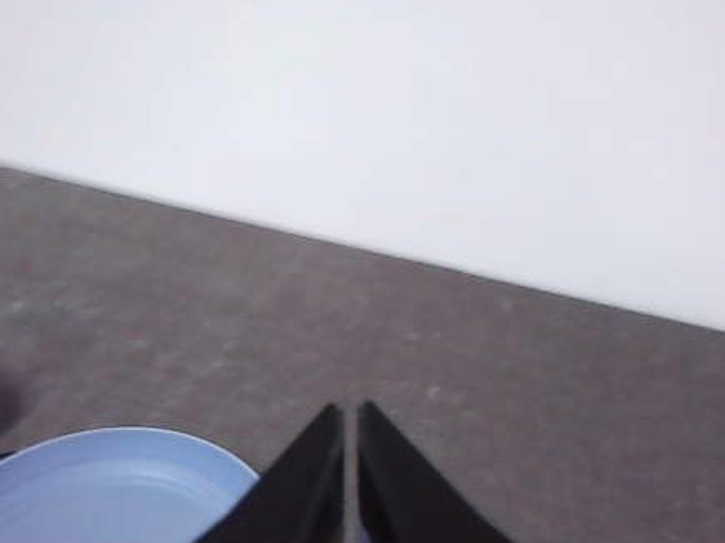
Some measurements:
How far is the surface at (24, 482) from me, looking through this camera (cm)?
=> 44.6cm
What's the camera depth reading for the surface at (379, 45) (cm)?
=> 69.0cm
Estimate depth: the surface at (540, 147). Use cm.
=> 69.2cm
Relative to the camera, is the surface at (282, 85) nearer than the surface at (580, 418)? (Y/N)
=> N
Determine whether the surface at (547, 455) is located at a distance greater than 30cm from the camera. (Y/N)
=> Y
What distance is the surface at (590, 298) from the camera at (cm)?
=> 74.8cm
